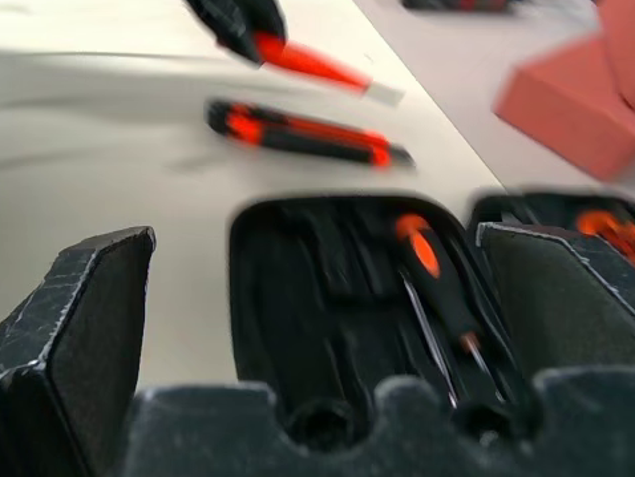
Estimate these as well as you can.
depth excess of the spot at (464, 152) over the spot at (71, 287) (inches)	13
the spot at (412, 96) range from camera (inches)	18
the spot at (453, 292) or the spot at (571, 344) farther away	spot at (453, 292)
the spot at (629, 13) behind the spot at (150, 137) (depth) (inches)	4
